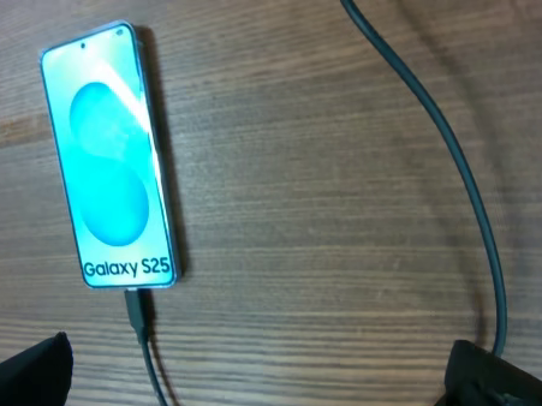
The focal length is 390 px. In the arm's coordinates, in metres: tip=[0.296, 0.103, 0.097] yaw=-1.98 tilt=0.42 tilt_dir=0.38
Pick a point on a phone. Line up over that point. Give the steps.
Phone: pixel (111, 162)
Where the gripper would land: (325, 256)
Gap right in the image ≈ -0.122 m
Gap up in the image ≈ 0.046 m
Image right, in the arm's axes = (cos(yaw), sin(yaw)) = (cos(-1.98), sin(-1.98)) = (-0.398, -0.917)
Image up, in the arm's axes = (-sin(yaw), cos(yaw)) = (0.917, -0.398)
Move = gap right × image right + gap up × image up = -0.122 × (-0.398, -0.917) + 0.046 × (0.917, -0.398) = (0.091, 0.094) m
Goal = tip + move = (0.296, 0.103) + (0.091, 0.094) = (0.387, 0.197) m
Length of the move = √(0.091² + 0.094²) = 0.131 m
Lined up before the move (within 0.02 m)? 0.131 ≥ 0.02, so no
